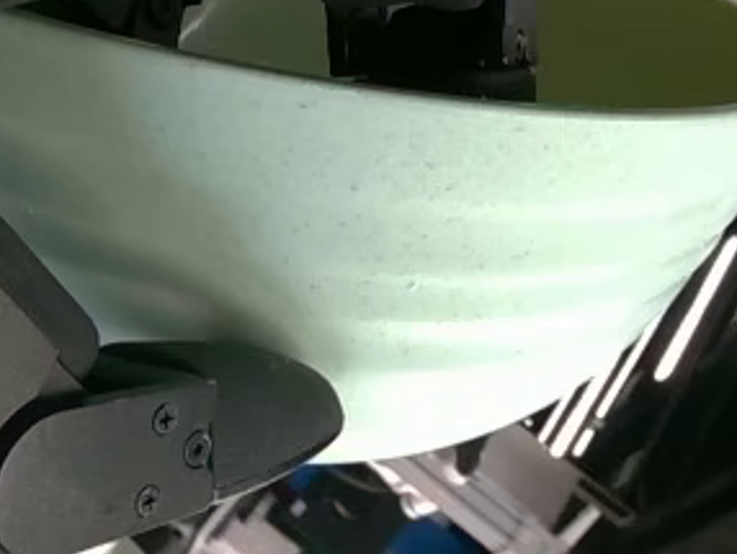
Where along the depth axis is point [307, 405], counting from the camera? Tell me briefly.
Along the camera's viewing axis, point [307, 405] is 13 cm out.
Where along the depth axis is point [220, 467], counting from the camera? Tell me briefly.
Along the camera's viewing axis, point [220, 467] is 12 cm out.
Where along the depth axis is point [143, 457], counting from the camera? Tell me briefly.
Along the camera's viewing axis, point [143, 457] is 10 cm out.
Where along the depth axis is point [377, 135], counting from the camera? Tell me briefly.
Along the camera's viewing axis, point [377, 135] is 11 cm out.
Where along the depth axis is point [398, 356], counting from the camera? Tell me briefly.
Along the camera's viewing axis, point [398, 356] is 13 cm out.
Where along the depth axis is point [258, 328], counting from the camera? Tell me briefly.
Along the camera's viewing axis, point [258, 328] is 13 cm out.
